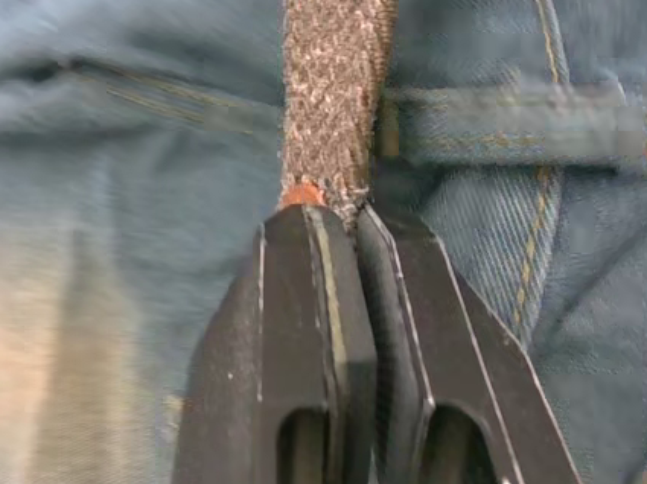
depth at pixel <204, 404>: 6.1 cm
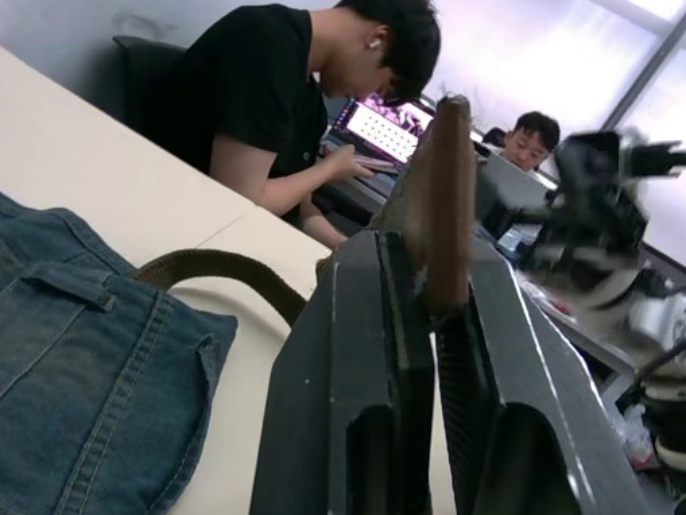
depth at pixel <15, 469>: 24.3 cm
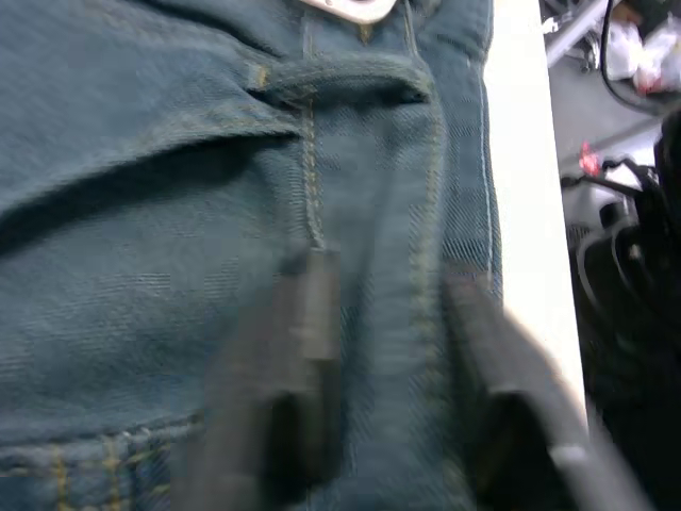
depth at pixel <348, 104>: 12.4 cm
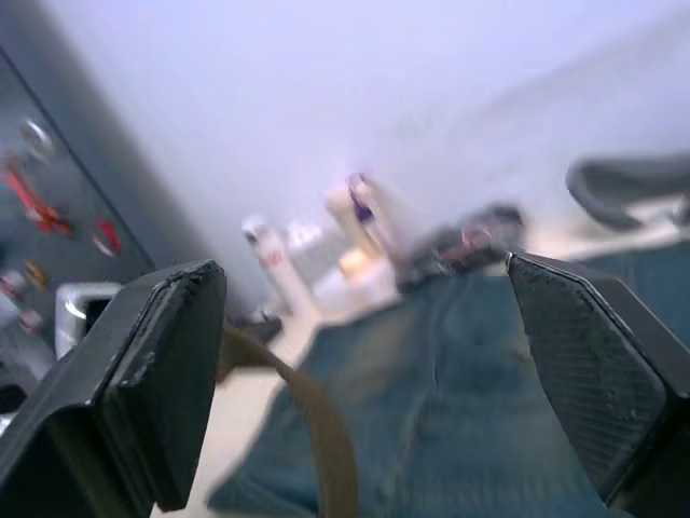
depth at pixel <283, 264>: 86.1 cm
